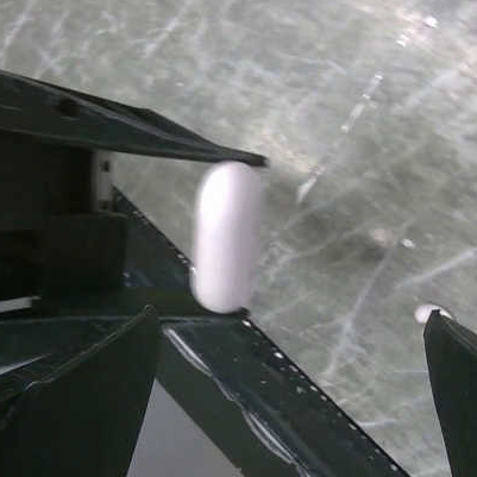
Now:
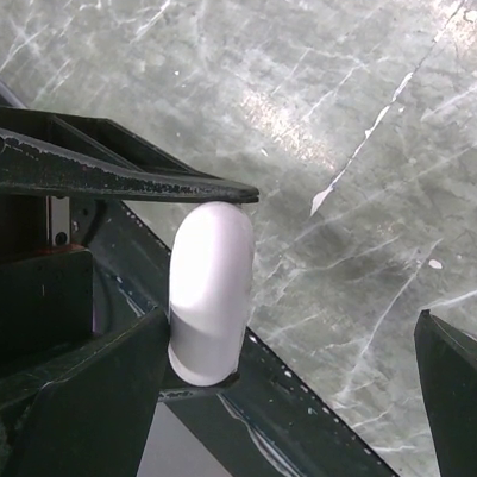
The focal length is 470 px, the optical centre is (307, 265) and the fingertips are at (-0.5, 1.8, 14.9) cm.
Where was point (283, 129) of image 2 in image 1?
[272, 128]
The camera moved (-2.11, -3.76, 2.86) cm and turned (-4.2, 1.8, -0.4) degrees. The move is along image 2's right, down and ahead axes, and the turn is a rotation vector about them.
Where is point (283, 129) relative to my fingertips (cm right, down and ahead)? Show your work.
In image 1: (272, 128)
Lens distortion: small
Corrected for the turn = (272, 128) rotated by (4.2, -1.8, 0.4) degrees = (257, 89)
Shift in y = 89 − 129 = -40 px
Pixels from centre = 89 − 265 = -176 px
Depth = (focal length × move down − pixels from centre × move ahead) / shift = (470 × (-3.76) − (-176) × 2.86) / (-40) = (-1767.2 − (-503.36)) / (-40) = -1263.84 / (-40) = 31.6 cm
Right of the camera = (x − centre x) × depth / focal length = (283 − 307) × 31.6 / 470 = -1.6 cm
Down from the camera = (y − centre y) × depth / focal length = (129 − 265) × 31.6 / 470 = -9.1 cm
From the fingertips = (right, down, depth) − fingertips = (-1.6, -9.1, 31.6) − (-0.5, 1.8, 14.9) = (-1.1, -10.9, 16.7) cm
Between the fingers? no
